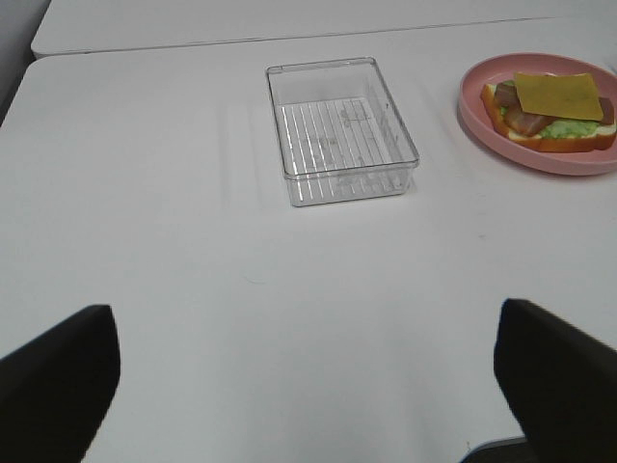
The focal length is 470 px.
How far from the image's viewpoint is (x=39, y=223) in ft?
1.53

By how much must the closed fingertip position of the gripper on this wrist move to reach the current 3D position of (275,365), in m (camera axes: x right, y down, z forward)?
(-0.024, 0.088, 0.248)

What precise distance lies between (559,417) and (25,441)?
100 millimetres

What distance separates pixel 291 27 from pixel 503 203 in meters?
0.42

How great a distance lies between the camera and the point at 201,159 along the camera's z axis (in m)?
0.53

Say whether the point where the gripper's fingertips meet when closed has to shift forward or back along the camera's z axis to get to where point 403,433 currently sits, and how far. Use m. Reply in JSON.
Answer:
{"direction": "forward", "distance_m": 0.214}

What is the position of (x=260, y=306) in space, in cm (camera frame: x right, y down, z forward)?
(-3.9, 8.1, 40.4)

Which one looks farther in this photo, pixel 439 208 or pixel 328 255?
pixel 439 208

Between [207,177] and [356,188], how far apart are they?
0.523 feet

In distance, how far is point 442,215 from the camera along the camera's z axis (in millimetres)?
472

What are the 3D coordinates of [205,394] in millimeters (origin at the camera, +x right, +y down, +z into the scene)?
(-75, 136, 355)

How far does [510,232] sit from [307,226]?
194 mm

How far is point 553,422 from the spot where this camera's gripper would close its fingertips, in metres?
0.06

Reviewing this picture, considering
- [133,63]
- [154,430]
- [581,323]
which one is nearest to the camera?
[154,430]

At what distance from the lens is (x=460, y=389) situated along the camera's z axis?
1.169 feet

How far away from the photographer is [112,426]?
1.114ft

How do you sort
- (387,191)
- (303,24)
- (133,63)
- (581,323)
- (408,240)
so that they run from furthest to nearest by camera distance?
(303,24)
(133,63)
(387,191)
(408,240)
(581,323)

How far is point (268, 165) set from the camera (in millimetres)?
521

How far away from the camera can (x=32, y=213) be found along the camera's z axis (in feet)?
1.55

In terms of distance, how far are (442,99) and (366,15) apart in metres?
0.23

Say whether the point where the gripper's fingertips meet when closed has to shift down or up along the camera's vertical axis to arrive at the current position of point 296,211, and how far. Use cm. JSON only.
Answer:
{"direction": "up", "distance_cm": 3.0}

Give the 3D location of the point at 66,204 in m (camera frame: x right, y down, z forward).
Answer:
(-0.242, -0.006, 0.482)

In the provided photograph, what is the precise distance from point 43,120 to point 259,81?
0.868 ft

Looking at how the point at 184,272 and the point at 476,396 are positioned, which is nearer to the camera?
the point at 476,396

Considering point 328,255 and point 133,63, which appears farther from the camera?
point 133,63

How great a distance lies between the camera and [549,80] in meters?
0.56

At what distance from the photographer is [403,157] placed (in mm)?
487
